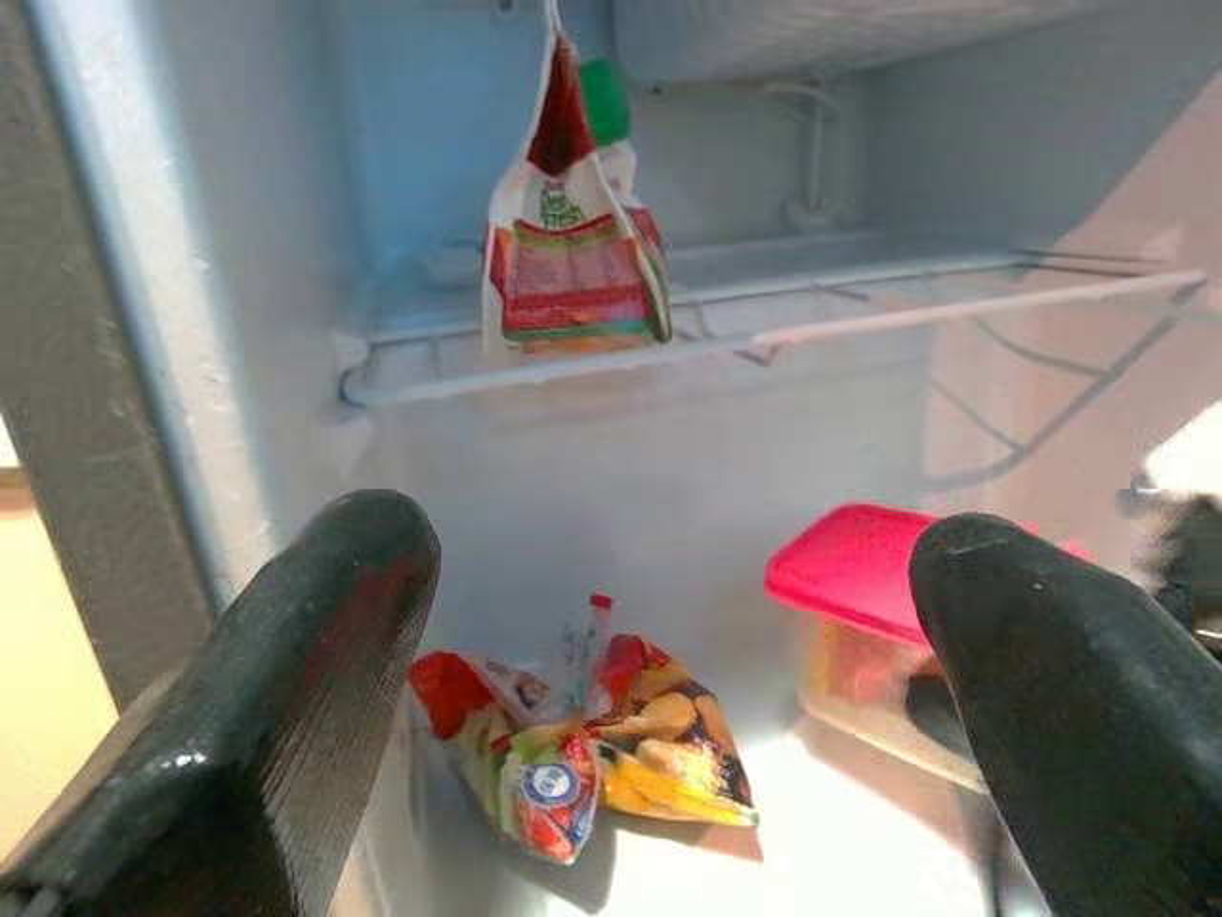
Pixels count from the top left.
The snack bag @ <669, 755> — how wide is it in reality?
47 mm
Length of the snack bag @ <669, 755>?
71 mm
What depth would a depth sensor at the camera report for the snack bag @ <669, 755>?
273 mm
